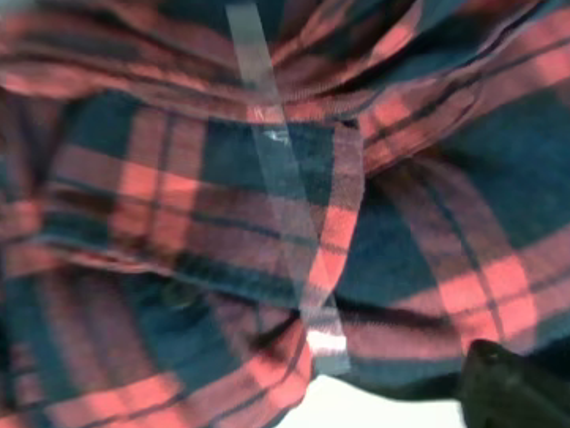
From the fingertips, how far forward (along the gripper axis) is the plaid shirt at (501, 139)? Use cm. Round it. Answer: 11 centimeters ahead.
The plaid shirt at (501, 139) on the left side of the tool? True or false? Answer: False.
